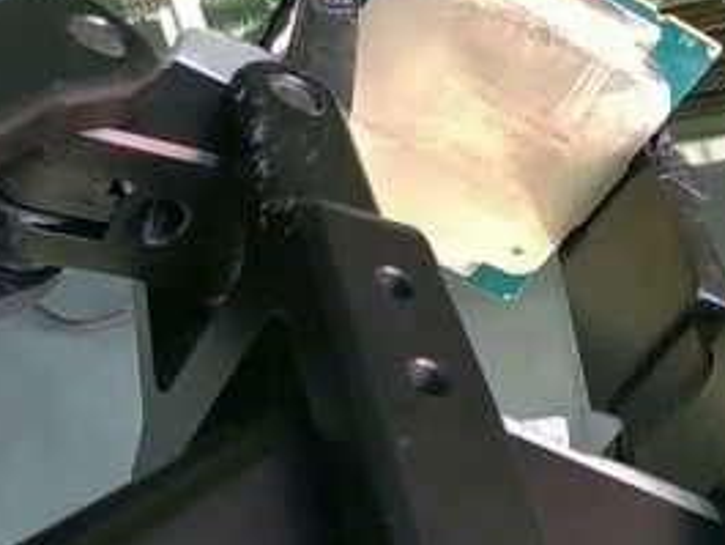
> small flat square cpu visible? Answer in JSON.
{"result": true}
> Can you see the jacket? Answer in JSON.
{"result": false}
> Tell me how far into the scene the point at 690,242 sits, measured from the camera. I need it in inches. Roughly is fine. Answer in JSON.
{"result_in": 5}
